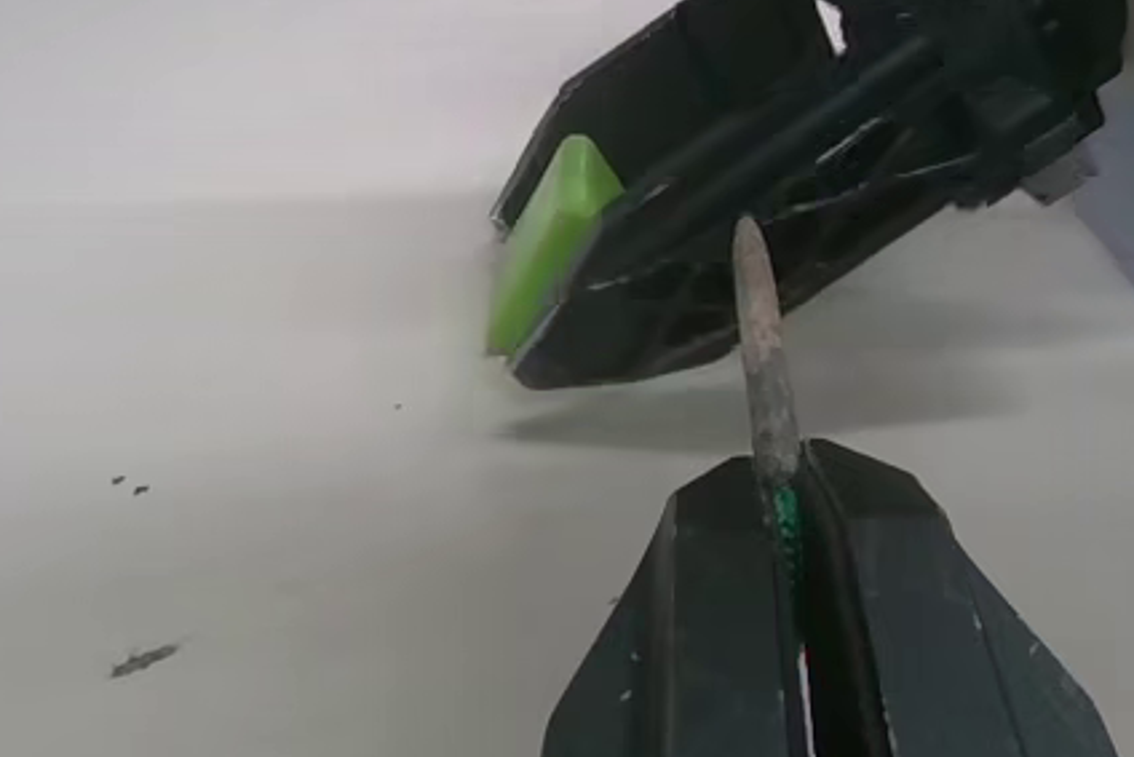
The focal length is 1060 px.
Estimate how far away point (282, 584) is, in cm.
14.3
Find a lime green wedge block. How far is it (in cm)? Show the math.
Pixel: (576, 188)
Edges: (490, 348), (598, 154)
Span in the image = √((598 − 490)² + (348 − 154)²) = 222 px
Actual span ≈ 3.8 cm
Distance from the camera = focal length × actual span ÷ span in the image = 1060 × 3.8 ÷ 222 = 18.1 cm
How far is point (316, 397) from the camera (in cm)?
17.4
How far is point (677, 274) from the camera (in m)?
0.150
